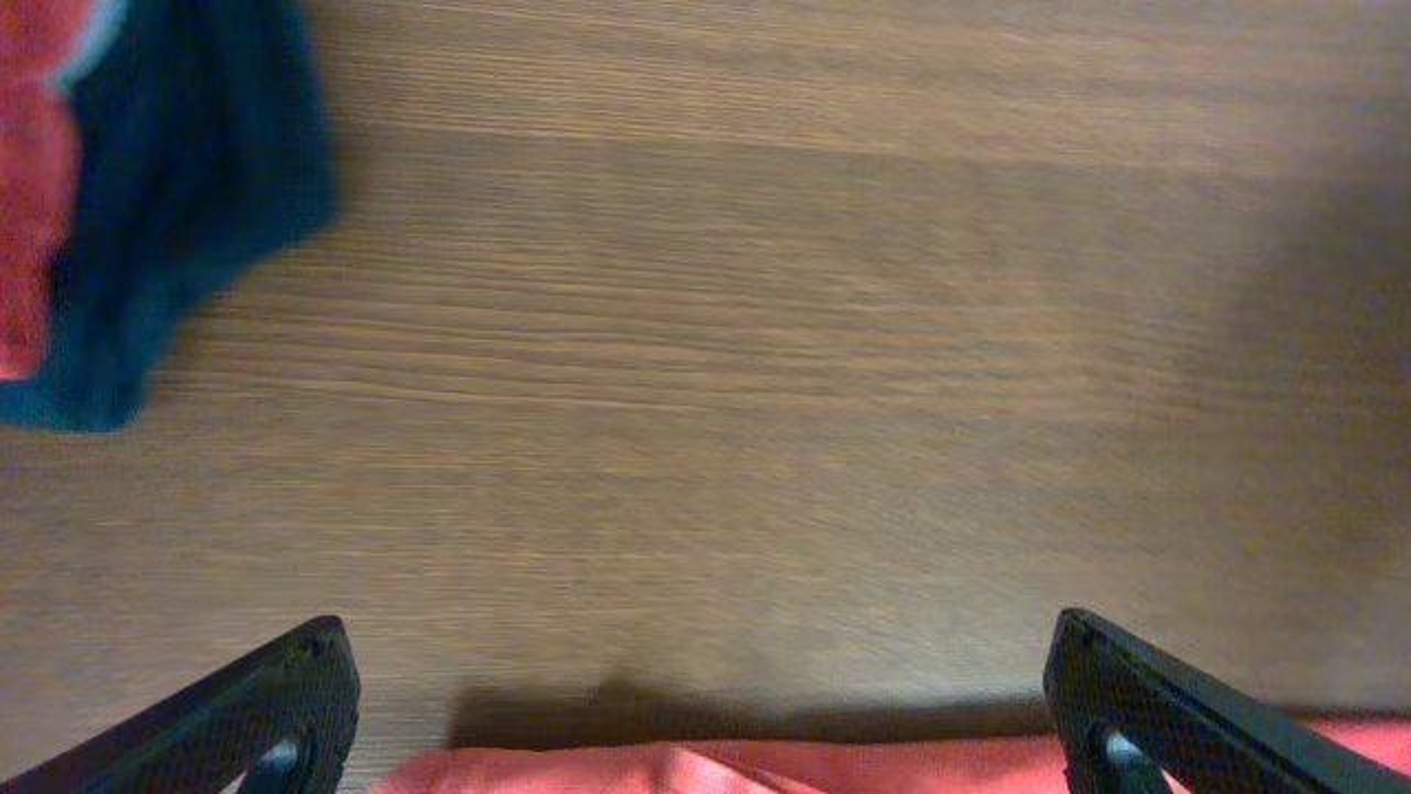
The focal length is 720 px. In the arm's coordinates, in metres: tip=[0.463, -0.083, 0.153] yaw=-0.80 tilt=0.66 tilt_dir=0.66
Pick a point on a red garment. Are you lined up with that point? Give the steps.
Red garment: pixel (973, 764)
Spot straight below the gripper: (665, 583)
Offset right in the image ≈ 0.107 m
Offset up in the image ≈ -0.061 m
Image right, in the arm's axes = (cos(yaw), sin(yaw)) = (cos(-0.80), sin(-0.80)) = (0.697, -0.717)
Image up, in the arm's axes = (-sin(yaw), cos(yaw)) = (0.717, 0.697)
Move = offset right × image right + offset up × image up = 0.107 × (0.697, -0.717) + (-0.061) × (0.717, 0.697) = (0.031, -0.119) m
New position = tip + move = (0.463, -0.083) + (0.031, -0.119) = (0.494, -0.202) m
Length of the move = √(0.031² + (-0.119)²) = 0.123 m
Lined up (within 0.02 m)? 0.123 ≥ 0.02, so no
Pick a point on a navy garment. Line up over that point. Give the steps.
Navy garment: pixel (199, 109)
Spot straight below the gripper: (665, 583)
Offset right in the image ≈ -0.168 m
Offset up in the image ≈ 0.163 m
Image right, in the arm's axes = (cos(yaw), sin(yaw)) = (cos(-0.80), sin(-0.80)) = (0.697, -0.717)
Image up, in the arm's axes = (-sin(yaw), cos(yaw)) = (0.717, 0.697)
Move = offset right × image right + offset up × image up = -0.168 × (0.697, -0.717) + 0.163 × (0.717, 0.697) = (0.000, 0.234) m
New position = tip + move = (0.463, -0.083) + (0.000, 0.234) = (0.463, 0.151) m
Length of the move = √(0.000² + 0.234²) = 0.234 m
Lined up before the move (within 0.02 m)? 0.234 ≥ 0.02, so no
